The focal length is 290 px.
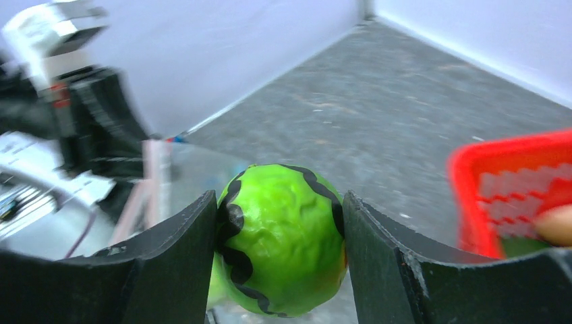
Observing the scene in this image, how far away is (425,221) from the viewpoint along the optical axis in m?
0.464

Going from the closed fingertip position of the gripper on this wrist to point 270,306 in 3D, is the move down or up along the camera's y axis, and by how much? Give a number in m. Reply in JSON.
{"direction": "down", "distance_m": 0.048}

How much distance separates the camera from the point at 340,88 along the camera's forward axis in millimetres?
702

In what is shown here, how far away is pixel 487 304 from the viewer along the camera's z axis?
0.047 meters

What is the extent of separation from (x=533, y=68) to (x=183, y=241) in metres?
0.711

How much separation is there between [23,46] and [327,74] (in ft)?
2.050

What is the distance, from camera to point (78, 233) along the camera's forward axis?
0.677m

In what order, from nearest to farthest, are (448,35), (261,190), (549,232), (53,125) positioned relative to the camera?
(261,190)
(53,125)
(549,232)
(448,35)

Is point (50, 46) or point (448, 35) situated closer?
point (50, 46)

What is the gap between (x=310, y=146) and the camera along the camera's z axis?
2.045 ft

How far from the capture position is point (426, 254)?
71 mm

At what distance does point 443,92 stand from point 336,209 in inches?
22.71

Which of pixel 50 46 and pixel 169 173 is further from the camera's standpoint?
pixel 169 173

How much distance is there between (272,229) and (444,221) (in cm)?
42.1

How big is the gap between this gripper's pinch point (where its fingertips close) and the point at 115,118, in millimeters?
208

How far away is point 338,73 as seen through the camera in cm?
73.8

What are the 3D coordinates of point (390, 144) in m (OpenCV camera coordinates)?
(0.207, -0.035, 0.566)

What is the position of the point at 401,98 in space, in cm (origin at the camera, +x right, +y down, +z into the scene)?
(25.1, -13.8, 62.7)

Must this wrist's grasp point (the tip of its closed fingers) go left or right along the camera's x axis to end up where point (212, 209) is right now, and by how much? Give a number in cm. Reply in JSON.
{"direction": "left", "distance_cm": 3.0}

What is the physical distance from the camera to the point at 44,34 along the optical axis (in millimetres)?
220

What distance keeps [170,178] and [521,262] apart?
29.6cm

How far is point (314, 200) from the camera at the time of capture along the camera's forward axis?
5.58 inches

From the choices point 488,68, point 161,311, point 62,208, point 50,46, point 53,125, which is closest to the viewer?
point 161,311

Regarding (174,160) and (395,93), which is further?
(395,93)

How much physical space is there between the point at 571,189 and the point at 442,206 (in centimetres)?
19.8

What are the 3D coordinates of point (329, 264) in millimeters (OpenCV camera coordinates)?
(20, 46, 132)

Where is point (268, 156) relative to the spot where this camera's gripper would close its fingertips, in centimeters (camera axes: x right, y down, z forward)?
(-3.5, -3.0, 49.2)
